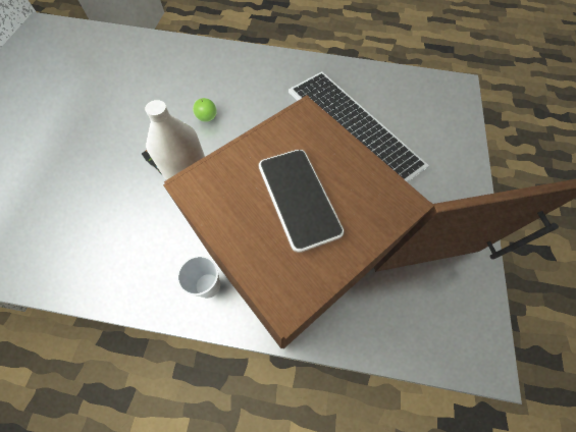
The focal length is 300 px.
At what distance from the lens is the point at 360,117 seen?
0.851 meters

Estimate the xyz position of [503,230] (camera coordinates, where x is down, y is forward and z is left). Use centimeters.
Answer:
(2.7, 56.7, -40.2)

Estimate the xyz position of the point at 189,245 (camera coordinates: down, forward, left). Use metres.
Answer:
(0.066, 0.694, 0.227)

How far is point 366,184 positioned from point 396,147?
448mm

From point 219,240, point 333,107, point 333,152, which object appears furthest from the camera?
point 333,107

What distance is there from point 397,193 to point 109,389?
1.248 metres

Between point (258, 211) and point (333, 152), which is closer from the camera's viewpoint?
point (258, 211)

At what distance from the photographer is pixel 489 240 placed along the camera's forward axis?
0.622 metres

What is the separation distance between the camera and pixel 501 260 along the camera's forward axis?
0.695 metres

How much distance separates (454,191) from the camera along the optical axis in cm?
77.3

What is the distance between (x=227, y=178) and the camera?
1.381 feet

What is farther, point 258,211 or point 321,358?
point 321,358

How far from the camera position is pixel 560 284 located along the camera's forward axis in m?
1.313

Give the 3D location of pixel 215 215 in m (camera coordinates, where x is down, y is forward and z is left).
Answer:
(-0.001, 0.396, 0.095)

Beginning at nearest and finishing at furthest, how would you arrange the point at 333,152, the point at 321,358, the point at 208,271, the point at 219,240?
1. the point at 219,240
2. the point at 333,152
3. the point at 321,358
4. the point at 208,271

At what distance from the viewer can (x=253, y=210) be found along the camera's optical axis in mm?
401

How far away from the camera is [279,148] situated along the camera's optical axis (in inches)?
17.55

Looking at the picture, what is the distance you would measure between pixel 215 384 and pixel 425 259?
903mm

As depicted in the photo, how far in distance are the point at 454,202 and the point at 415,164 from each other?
40.3 centimetres

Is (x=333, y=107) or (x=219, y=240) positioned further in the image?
(x=333, y=107)

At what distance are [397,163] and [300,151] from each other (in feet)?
1.450

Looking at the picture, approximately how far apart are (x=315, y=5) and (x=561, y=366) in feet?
8.030

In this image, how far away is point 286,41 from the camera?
1974mm
